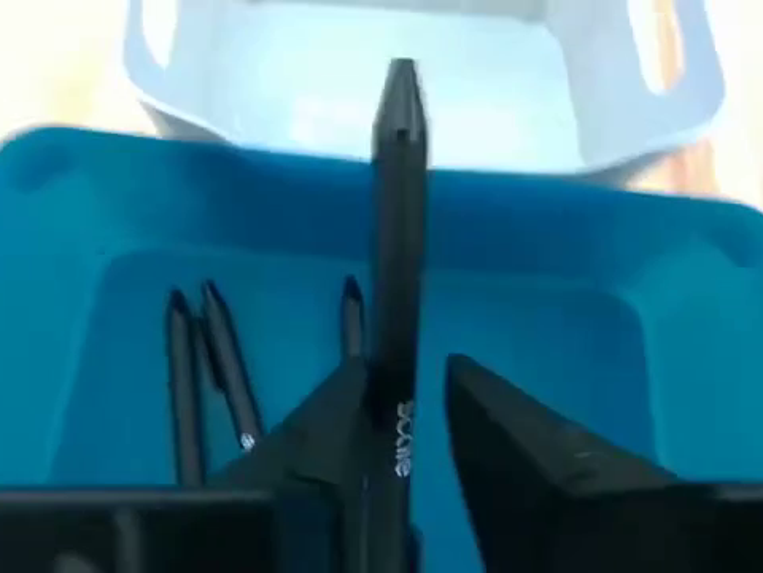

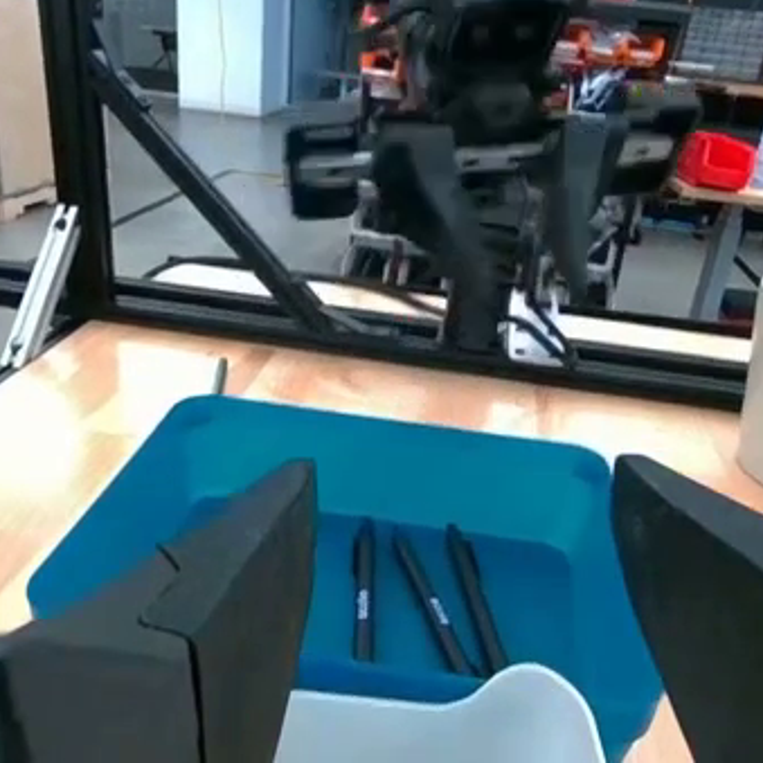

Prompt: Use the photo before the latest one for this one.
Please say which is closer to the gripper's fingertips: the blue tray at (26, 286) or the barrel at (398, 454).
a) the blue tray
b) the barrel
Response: b

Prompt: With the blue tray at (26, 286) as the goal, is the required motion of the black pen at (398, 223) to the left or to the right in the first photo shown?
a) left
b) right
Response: a

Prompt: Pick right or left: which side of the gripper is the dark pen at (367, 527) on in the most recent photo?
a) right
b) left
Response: b

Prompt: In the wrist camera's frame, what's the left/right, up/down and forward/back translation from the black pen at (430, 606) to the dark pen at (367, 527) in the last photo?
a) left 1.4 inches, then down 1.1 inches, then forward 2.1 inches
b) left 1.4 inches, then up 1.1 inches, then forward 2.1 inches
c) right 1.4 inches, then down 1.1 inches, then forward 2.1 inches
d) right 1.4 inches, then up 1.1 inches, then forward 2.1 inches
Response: b

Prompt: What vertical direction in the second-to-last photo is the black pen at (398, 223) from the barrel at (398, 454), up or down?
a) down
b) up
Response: b

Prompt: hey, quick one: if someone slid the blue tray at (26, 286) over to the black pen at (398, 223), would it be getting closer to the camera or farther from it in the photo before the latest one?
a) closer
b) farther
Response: a

